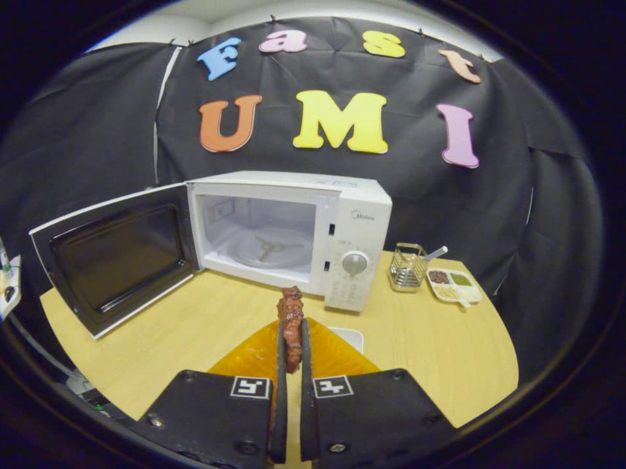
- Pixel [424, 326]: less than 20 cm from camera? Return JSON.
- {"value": false}
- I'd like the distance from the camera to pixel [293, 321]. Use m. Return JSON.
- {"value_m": 0.130}
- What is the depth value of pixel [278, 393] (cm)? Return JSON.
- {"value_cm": 6.0}
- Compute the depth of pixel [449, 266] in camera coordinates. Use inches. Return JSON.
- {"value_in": 23.4}
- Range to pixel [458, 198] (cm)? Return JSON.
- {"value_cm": 64.2}
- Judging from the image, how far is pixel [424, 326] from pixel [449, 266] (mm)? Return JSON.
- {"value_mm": 363}
